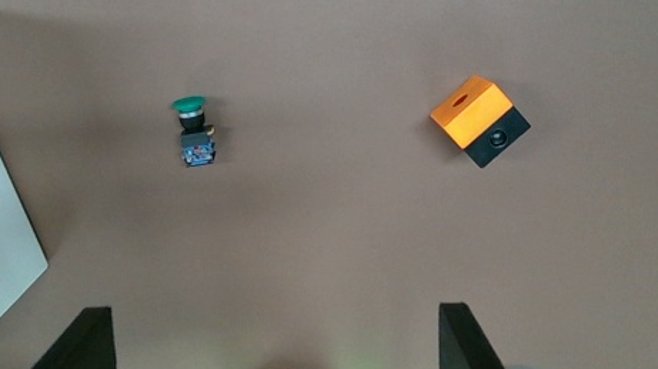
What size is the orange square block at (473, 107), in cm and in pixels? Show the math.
True size ≈ 7.2 cm
Edge pixels: (446, 132), (497, 86)
Size in pixels = √((497 − 446)² + (132 − 86)²) = 69 px
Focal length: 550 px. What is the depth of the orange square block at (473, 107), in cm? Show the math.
Distance = focal length × true size ÷ size in pixels = 550 × 7.2 ÷ 69 = 57.4 cm
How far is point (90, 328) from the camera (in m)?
0.137
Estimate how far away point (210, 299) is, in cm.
71.7
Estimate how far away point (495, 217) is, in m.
0.696
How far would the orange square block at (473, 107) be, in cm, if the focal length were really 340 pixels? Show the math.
Distance = focal length × true size ÷ size in pixels = 340 × 7.2 ÷ 69 = 35.5 cm
